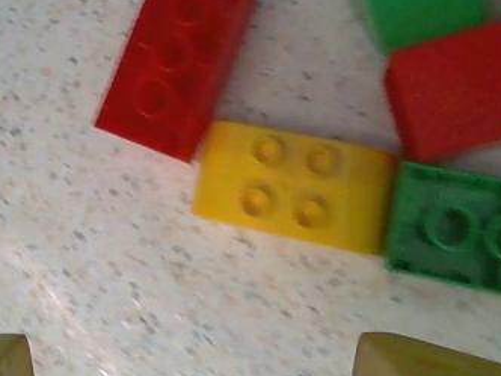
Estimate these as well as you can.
Question: Between the small yellow brick near (x=279, y=183) and the red lego near (x=169, y=79), which has the smaller pixel column number, counting from the image's left edge: the small yellow brick near (x=279, y=183) or the red lego near (x=169, y=79)?
Answer: The red lego

Question: Suppose the small yellow brick near (x=279, y=183) gets towed away from the red lego near (x=169, y=79). Which side of the small yellow brick near (x=279, y=183) is at the front, left or right?
Answer: Right

Question: If the photo were a map with north at the top, would the red lego near (x=169, y=79) be north of the small yellow brick near (x=279, y=183)?
Answer: Yes

